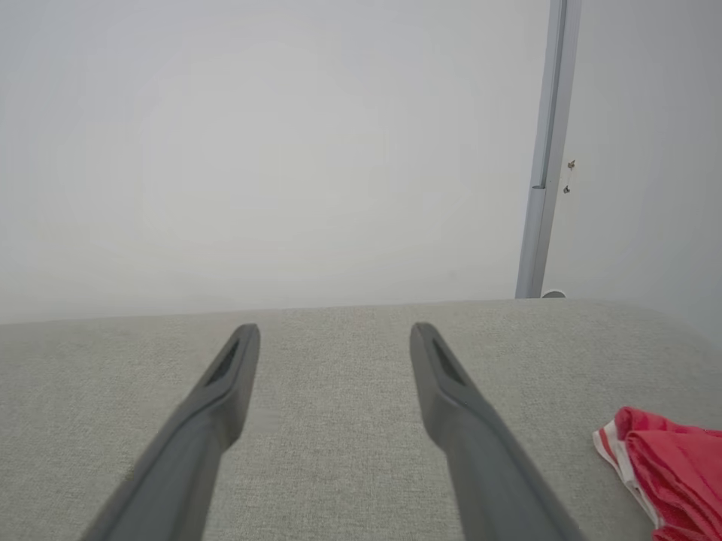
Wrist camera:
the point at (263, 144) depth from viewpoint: 0.54 m
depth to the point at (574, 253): 0.65 m
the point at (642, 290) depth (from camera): 0.68 m
